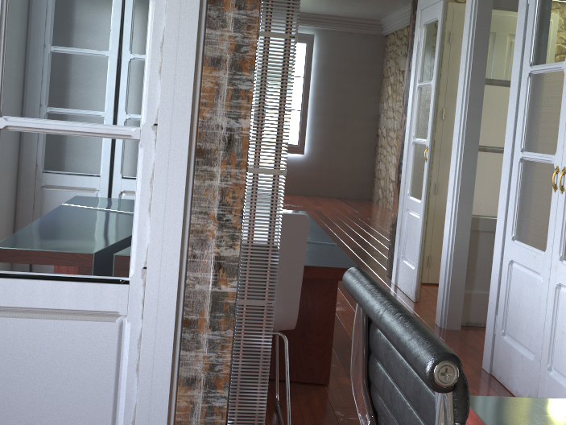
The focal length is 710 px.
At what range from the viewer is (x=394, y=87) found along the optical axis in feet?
36.0

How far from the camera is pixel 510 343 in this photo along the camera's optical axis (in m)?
3.58

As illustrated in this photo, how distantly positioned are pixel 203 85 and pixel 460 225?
2805 mm

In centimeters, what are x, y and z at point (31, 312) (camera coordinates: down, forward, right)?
(29, 216, -74)

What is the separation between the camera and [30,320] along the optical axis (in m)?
2.15

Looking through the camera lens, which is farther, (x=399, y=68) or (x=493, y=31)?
(x=399, y=68)

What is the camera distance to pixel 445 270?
4.54 metres

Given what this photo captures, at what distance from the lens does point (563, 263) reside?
3.09 m

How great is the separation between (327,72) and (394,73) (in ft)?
3.98

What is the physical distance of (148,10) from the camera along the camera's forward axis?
81.2 inches

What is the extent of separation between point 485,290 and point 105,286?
10.3 ft

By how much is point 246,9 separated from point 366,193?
10.1 meters

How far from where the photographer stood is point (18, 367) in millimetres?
2169

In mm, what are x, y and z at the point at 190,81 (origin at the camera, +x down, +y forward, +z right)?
(-384, 2079, -271)

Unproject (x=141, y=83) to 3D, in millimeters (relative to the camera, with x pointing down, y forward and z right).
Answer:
(-381, 2091, -417)

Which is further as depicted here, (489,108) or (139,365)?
(489,108)

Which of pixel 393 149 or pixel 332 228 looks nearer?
pixel 332 228

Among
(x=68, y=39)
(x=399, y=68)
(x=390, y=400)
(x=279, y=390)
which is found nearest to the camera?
(x=390, y=400)

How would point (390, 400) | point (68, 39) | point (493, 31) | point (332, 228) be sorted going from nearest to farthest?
point (390, 400) → point (68, 39) → point (493, 31) → point (332, 228)

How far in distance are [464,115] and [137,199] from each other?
2818 mm

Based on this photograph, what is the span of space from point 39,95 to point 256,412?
1135 millimetres

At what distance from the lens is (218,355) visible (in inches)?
86.2

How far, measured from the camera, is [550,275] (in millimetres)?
3190
